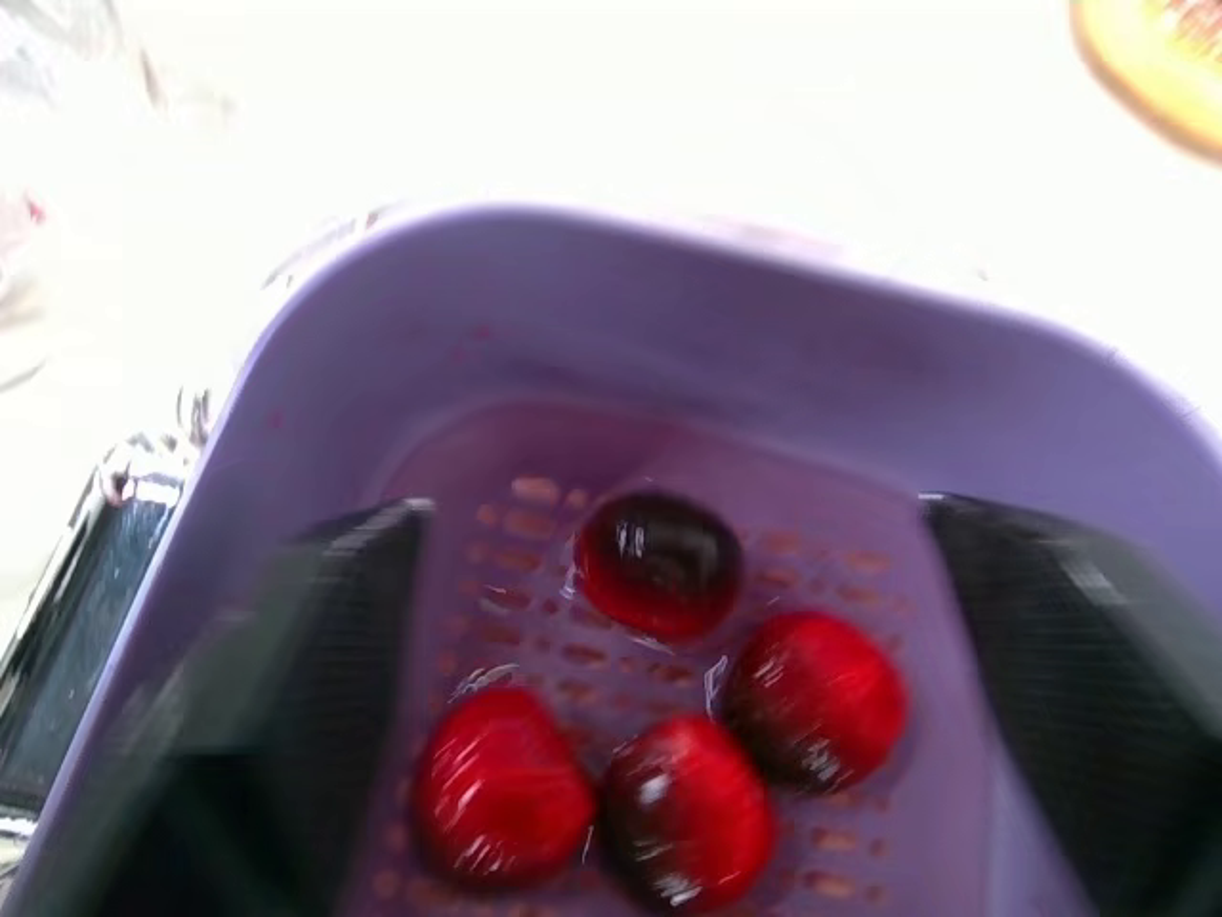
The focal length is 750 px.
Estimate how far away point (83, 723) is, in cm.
8.3
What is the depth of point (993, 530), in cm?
8.7
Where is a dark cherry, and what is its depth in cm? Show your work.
Position in the image: (659, 562)
Edges: (581, 529), (736, 598)
Span in the image = √((736 − 581)² + (598 − 529)²) = 170 px
Physical span ≈ 3.2 cm
Depth = focal length × physical span ÷ span in the image = 750 × 3.2 ÷ 170 = 14.1 cm
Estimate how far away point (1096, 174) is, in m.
0.209
